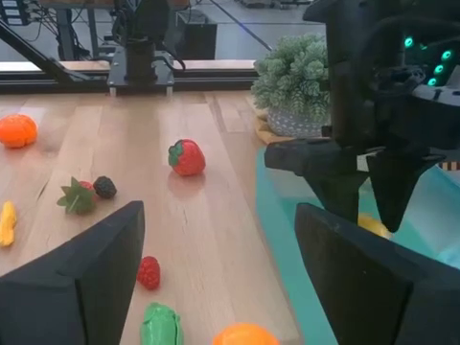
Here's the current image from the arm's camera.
toward the green pod, the camera-relative depth direction for the strawberry seen at (186, 157): closer
The green pod is the target; the vertical direction the strawberry seen at (186, 157) needs to travel in the image is down.
